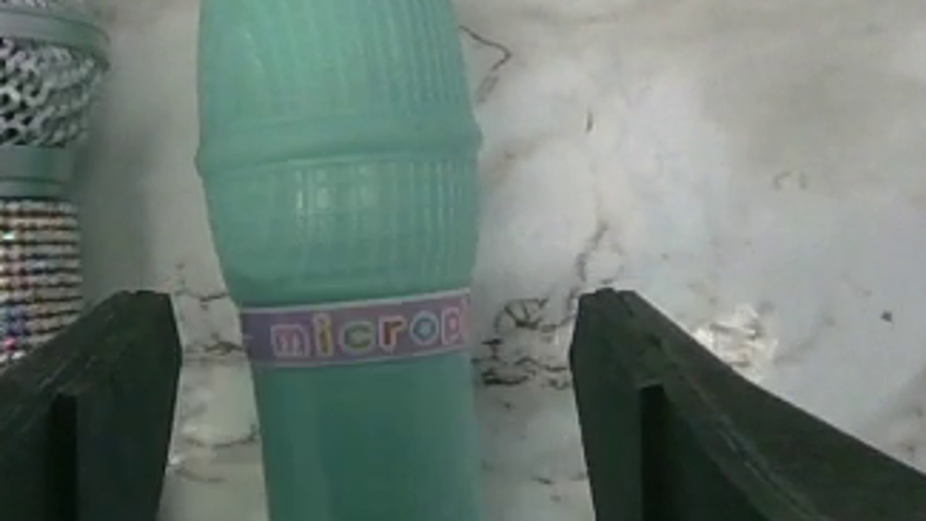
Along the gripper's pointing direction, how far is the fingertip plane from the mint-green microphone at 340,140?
2.7 cm

